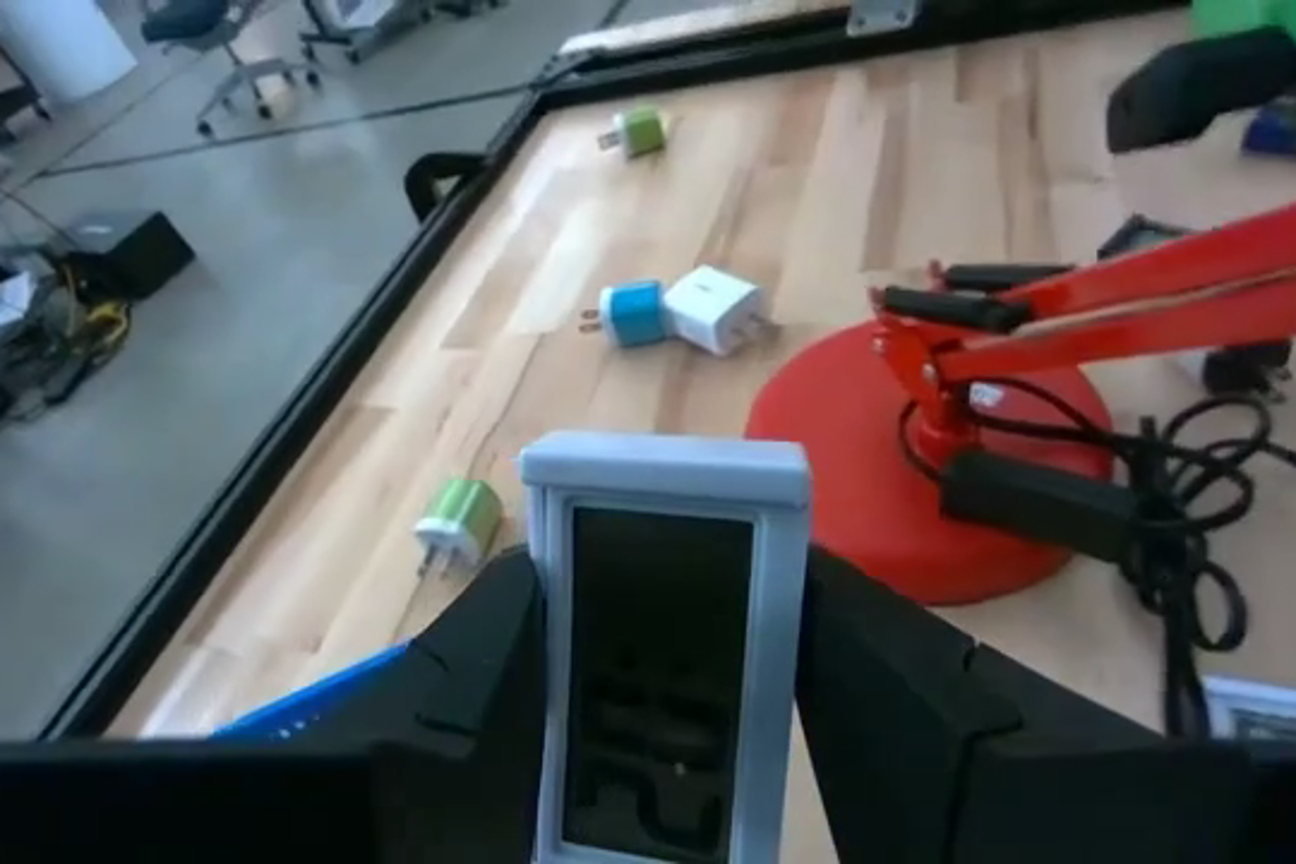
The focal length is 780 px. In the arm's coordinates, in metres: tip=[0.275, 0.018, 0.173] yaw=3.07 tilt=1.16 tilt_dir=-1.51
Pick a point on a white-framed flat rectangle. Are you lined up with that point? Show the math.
White-framed flat rectangle: at (661, 649)
Spot straight below the gripper: (676, 575)
Gap right in the image: about -0.002 m
Gap up in the image: about -0.015 m
Image right, in the arm's axes = (cos(yaw), sin(yaw)) = (cos(3.07), sin(3.07)) = (-0.997, 0.072)
Image up, in the arm's axes = (-sin(yaw), cos(yaw)) = (-0.072, -0.997)
Move = gap right * image right + gap up * image up = -0.002 * (-0.997, 0.072) + (-0.015) * (-0.072, -0.997) = (0.003, 0.015) m
Goal = tip + move = (0.275, 0.018) + (0.003, 0.015) = (0.278, 0.033) m
Distance to move = sqrt(0.003^2 + 0.015^2) = 0.015 m
Lined up (within 0.02 m)? 0.015 < 0.02, so yes
